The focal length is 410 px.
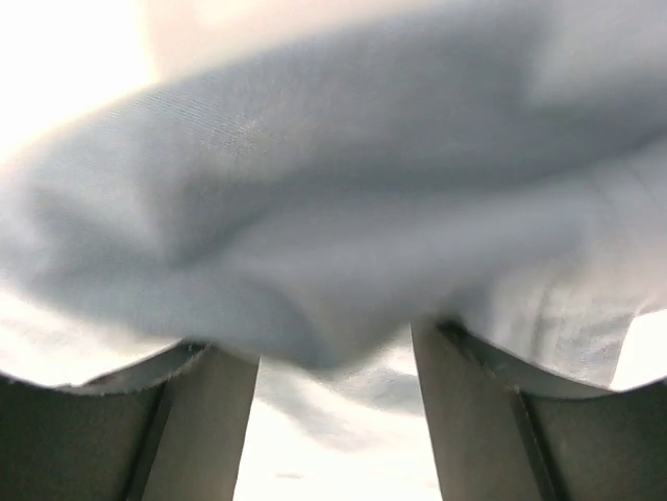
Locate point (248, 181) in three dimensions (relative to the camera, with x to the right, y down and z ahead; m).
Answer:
(-0.028, -0.023, 0.135)

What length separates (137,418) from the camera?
0.226 feet

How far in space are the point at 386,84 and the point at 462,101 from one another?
2.3cm

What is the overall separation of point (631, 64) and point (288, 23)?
94mm

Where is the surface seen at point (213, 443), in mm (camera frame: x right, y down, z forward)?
(-32, 51, 107)

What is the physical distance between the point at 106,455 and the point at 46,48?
4.45 inches

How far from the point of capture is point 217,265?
14.6cm

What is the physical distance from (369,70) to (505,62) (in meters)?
0.038

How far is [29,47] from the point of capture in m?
0.114

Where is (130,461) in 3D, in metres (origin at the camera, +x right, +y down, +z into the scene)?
(-0.035, 0.036, 0.068)

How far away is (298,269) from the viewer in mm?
144

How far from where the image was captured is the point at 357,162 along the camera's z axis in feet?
0.424

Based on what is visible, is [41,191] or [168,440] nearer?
[168,440]

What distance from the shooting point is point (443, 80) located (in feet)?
0.378

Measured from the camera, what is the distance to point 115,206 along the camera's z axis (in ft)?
0.461

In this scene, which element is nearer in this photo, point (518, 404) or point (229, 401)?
point (518, 404)

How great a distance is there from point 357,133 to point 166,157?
0.063 metres

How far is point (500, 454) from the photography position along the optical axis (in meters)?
0.081

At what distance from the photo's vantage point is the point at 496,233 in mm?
137

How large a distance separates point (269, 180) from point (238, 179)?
0.41 inches
